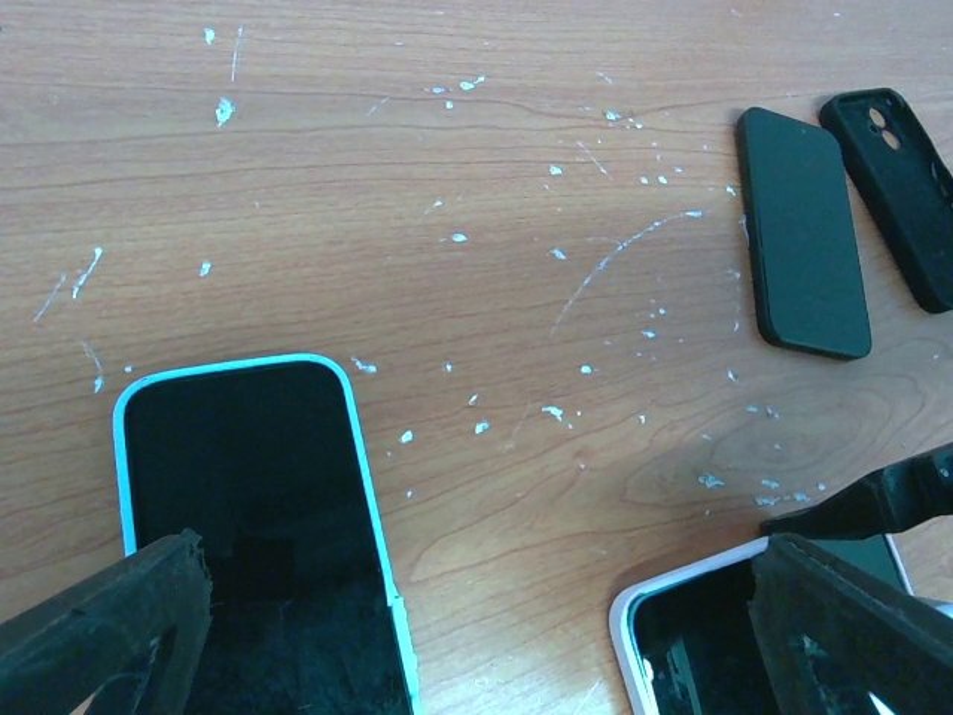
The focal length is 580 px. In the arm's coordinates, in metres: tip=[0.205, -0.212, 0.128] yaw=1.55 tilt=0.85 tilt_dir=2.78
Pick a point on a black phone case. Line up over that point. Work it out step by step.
Black phone case: pixel (904, 182)
Going straight down, the gripper lands at: (361, 573)
Offset right in the image ≈ 0.332 m
Offset up in the image ≈ 0.237 m
Image right, in the arm's axes = (cos(yaw), sin(yaw)) = (cos(1.55), sin(1.55)) = (0.021, 1.000)
Image up, in the arm's axes = (-sin(yaw), cos(yaw)) = (-1.000, 0.021)
Move = offset right · image right + offset up · image up = 0.332 · (0.021, 1.000) + 0.237 · (-1.000, 0.021) = (-0.230, 0.337) m
Target = tip + move = (0.205, -0.212) + (-0.230, 0.337) = (-0.025, 0.125) m
Length of the move = √((-0.230)² + 0.337²) = 0.408 m
Lined up already (within 0.02 m)? 0.408 ≥ 0.02, so no
